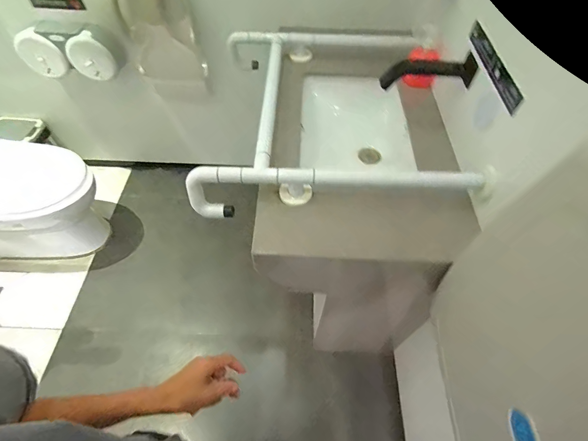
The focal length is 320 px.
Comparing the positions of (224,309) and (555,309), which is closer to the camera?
(555,309)

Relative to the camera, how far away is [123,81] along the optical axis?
1889mm

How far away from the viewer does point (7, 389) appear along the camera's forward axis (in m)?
0.291

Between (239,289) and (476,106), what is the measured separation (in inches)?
44.57

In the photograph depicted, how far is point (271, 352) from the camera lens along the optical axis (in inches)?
55.25

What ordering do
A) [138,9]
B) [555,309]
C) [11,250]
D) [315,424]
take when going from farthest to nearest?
1. [11,250]
2. [315,424]
3. [138,9]
4. [555,309]

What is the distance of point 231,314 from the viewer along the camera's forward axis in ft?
4.719

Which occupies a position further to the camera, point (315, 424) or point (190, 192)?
point (315, 424)

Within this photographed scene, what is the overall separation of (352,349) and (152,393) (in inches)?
41.66

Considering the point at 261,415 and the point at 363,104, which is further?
the point at 261,415

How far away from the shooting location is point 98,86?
6.176ft

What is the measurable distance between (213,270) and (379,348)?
31.09 inches

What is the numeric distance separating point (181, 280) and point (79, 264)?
66.2cm

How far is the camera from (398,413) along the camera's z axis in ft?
3.876

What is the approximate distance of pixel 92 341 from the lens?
1.358m

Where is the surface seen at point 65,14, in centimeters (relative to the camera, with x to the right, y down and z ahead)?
(-87.4, -78.8, 122.5)

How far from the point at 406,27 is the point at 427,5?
0.100 metres

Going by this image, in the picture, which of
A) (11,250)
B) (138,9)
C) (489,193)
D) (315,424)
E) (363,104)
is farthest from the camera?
(11,250)

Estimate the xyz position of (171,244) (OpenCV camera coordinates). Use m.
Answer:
(-0.582, 0.113, 1.527)

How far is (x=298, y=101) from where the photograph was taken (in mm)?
1078

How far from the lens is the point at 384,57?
999 millimetres

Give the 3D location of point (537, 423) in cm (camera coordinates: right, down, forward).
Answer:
(28.5, 23.9, 37.6)

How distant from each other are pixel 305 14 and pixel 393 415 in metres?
1.555
